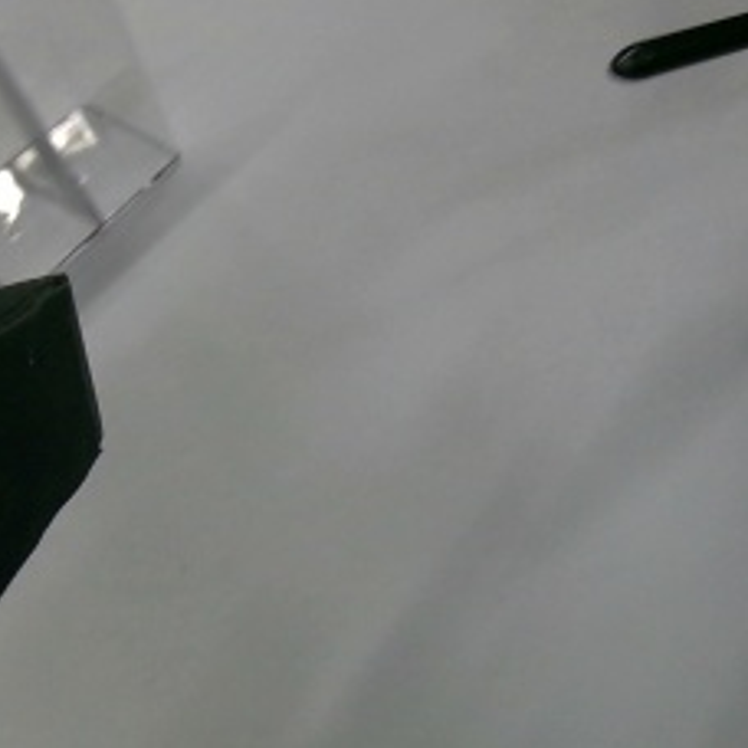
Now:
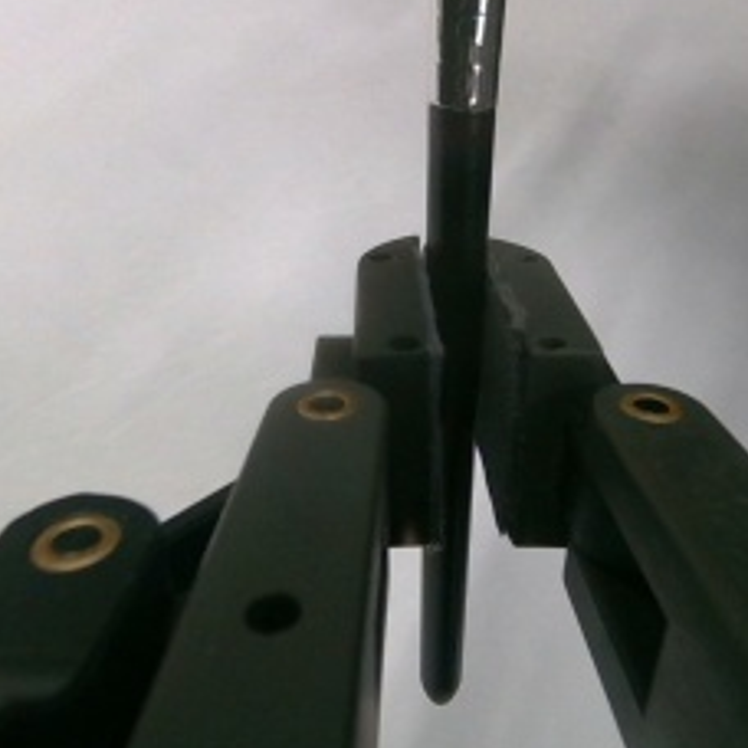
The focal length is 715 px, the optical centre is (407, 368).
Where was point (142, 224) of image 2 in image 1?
[476, 126]
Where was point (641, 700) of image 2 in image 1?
on the gripper
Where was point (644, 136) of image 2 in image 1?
out of view
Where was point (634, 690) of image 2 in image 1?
on the gripper
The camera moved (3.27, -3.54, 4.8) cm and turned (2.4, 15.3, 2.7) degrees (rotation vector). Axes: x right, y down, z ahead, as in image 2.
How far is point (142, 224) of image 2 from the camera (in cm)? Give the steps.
Same point in image 1: (476, 126)
Lens distortion: small
With the camera's turn undone = (476, 126) rotated by (-2.4, -15.3, -2.7) degrees = (273, 158)
Parallax in x = 273 - 142 = 131 px
Pixels from centre = 273 - 407 = -134 px
Depth = (focal length * move right - pixels from centre * move ahead) / parallax = (715 * 3.27 - (-134) * 4.8) / 131 = (2338.05 - (-643.2)) / 131 = 2981.25 / 131 = 22.8 cm
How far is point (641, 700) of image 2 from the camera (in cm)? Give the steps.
Same point in image 1: it moves with the camera, so can't triangulate
Estimated depth: about 7.1 cm
